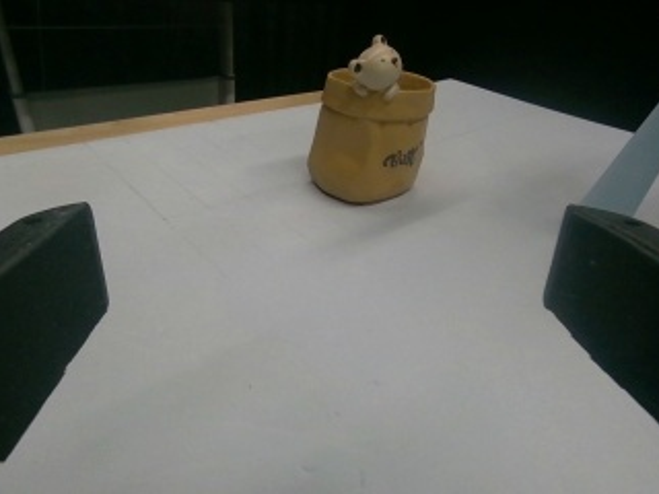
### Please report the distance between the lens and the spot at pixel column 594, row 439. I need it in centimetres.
18

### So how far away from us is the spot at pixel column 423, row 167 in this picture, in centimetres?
39

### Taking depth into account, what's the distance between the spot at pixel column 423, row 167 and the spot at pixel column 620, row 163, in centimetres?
15

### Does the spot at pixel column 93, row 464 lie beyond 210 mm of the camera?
no

